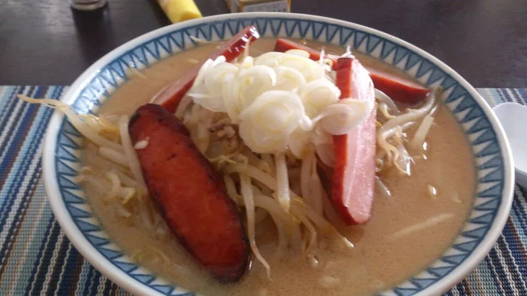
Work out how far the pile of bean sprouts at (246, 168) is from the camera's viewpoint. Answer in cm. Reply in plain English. The pile of bean sprouts at (246, 168) sits about 27.7 cm away.
